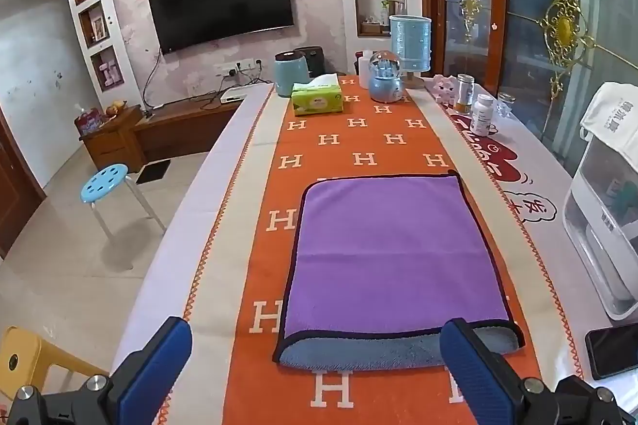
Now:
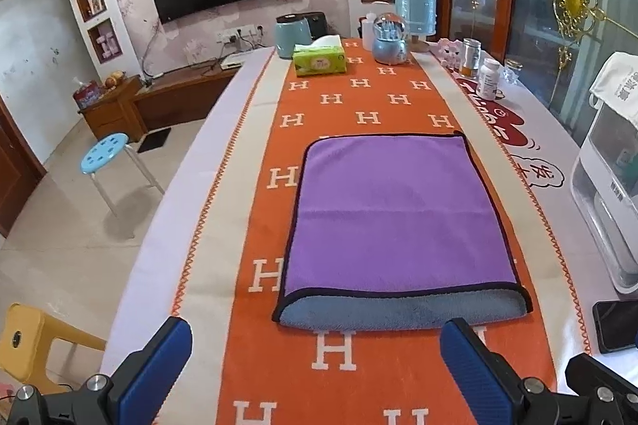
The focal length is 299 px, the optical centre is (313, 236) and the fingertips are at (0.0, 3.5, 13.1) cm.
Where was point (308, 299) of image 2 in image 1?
[306, 341]
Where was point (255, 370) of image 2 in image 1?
[255, 407]
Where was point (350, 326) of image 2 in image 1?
[348, 366]
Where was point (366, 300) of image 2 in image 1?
[363, 341]
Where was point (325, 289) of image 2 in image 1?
[324, 331]
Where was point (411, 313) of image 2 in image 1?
[406, 353]
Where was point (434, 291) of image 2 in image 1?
[428, 331]
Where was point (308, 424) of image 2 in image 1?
out of view
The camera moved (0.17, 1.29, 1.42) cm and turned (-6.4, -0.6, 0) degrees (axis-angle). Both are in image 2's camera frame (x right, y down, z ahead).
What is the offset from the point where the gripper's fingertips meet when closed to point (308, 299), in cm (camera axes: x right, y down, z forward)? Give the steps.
In image 1: (306, 341)
Lens distortion: small
Corrected for the turn = (306, 341) rotated by (6.4, 0.6, 0) degrees = (309, 305)
Parallax in y = 305 − 299 = 6 px, too small to triangulate
Depth ≈ 30.8 cm
Right of the camera = (x − centre x) × depth ÷ focal length = (308 − 313) × 30.8 ÷ 299 = -0.5 cm
Down from the camera = (y − centre y) × depth ÷ focal length = (299 − 236) × 30.8 ÷ 299 = 6.5 cm
Offset = (right, down, depth) − fingertips = (-0.5, 6.5, 30.8) − (0.0, 3.5, 13.1) = (-0.5, 3.0, 17.7) cm
Between the fingers? no
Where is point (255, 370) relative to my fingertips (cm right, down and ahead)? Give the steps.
In image 1: (255, 407)
Lens distortion: too large to triangulate
Depth ≈ 28.6 cm
Right of the camera ≈ -6.1 cm
Down from the camera ≈ 14.0 cm
Offset = (right, down, depth) − fingertips = (-6.1, 14.0, 28.6) − (0.0, 3.5, 13.1) = (-6.1, 10.5, 15.5) cm
Between the fingers? no
